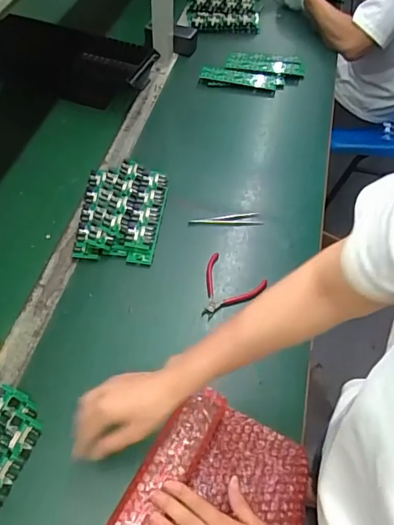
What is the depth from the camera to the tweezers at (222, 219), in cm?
79.6
